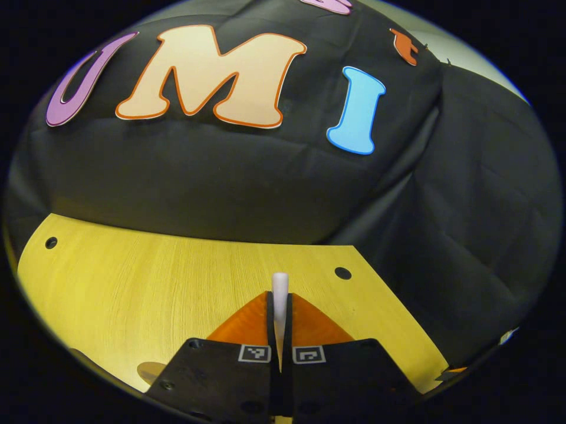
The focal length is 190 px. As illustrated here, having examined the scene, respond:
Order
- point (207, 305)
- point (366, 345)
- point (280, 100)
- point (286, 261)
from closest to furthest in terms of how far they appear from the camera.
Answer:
point (366, 345), point (207, 305), point (280, 100), point (286, 261)

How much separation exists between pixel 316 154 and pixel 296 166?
6.3 cm

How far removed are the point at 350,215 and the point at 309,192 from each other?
0.641 ft

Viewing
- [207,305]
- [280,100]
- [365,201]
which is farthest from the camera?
[365,201]

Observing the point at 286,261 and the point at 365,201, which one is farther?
the point at 365,201

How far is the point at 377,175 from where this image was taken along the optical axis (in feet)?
1.76

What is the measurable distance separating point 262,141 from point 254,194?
147 millimetres

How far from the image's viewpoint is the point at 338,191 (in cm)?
52.3

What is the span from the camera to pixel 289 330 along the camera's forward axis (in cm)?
8.8

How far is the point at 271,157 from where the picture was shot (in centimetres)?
41.5

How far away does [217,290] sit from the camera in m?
0.34

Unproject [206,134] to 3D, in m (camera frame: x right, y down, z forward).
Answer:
(-0.161, -0.185, 0.342)

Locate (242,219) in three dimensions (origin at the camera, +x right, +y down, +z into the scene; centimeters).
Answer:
(-10.7, 2.4, 49.0)

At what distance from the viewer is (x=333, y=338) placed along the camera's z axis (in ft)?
0.25

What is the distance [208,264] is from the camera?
16.01 inches

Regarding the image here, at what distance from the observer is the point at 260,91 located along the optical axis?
0.32 meters

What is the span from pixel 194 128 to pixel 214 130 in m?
0.04

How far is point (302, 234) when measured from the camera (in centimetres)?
57.8

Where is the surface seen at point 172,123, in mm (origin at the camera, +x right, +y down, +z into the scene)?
(-228, -210, 300)

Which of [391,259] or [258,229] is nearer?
[258,229]

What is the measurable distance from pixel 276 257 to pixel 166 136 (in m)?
0.43

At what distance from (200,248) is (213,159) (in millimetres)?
256

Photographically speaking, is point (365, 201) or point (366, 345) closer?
point (366, 345)
